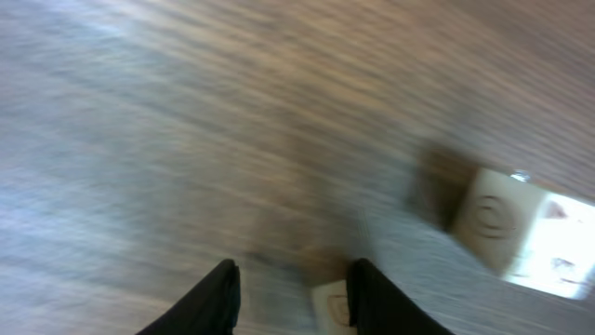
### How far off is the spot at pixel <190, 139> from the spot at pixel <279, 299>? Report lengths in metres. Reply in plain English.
In the real scene, the spot at pixel <279, 299> and the spot at pixel <190, 139> are separated by 0.069 metres, point to point.

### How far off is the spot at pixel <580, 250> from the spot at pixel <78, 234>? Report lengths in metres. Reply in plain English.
In the real scene, the spot at pixel <78, 234> and the spot at pixel <580, 250> are separated by 0.160 metres, point to point.

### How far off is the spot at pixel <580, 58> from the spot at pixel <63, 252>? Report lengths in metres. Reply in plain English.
In the real scene, the spot at pixel <63, 252> and the spot at pixel <580, 58> are separated by 0.195 metres, point to point.

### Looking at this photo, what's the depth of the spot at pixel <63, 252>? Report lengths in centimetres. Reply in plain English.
In camera coordinates, the spot at pixel <63, 252> has a depth of 10.0 centimetres.

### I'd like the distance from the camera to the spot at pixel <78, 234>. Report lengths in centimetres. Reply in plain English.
The spot at pixel <78, 234> is at a depth of 10.0 centimetres.

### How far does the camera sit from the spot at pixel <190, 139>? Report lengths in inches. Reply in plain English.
From where the picture was taken, the spot at pixel <190, 139> is about 3.8 inches away.

